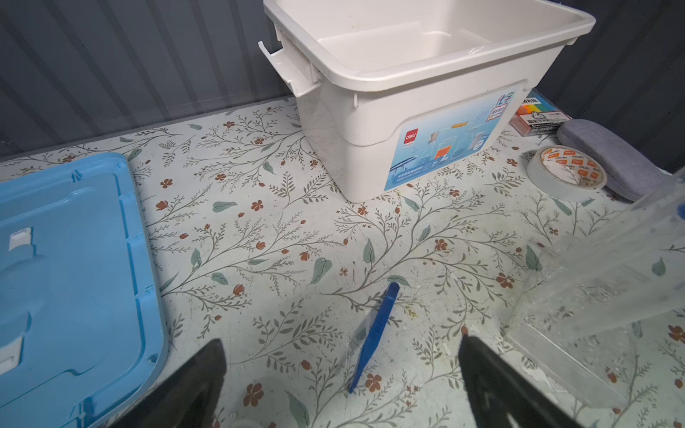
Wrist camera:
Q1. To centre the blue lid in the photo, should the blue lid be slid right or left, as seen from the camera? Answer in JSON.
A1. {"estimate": "right"}

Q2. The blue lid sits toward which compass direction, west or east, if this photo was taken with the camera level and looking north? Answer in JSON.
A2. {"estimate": "west"}

